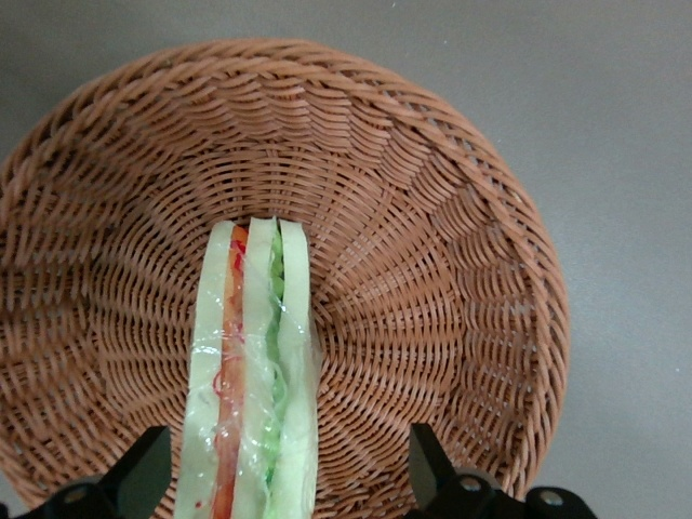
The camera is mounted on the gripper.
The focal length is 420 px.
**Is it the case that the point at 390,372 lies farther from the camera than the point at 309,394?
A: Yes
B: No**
A: Yes

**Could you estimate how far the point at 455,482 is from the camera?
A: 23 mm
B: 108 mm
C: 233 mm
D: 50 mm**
B: 108 mm

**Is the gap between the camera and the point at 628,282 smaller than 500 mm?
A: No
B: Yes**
B: Yes

